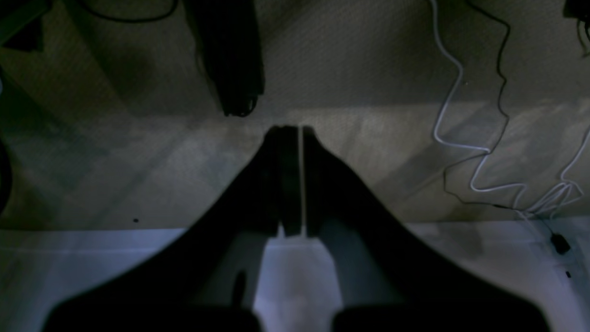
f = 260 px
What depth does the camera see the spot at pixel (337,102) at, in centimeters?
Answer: 69.1 centimeters
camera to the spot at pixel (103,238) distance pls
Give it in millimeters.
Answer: 1166 millimeters
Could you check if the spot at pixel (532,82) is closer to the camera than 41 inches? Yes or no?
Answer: Yes
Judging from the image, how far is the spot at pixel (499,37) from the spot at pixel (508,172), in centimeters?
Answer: 57.5 centimeters
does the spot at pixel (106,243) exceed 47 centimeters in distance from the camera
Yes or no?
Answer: Yes
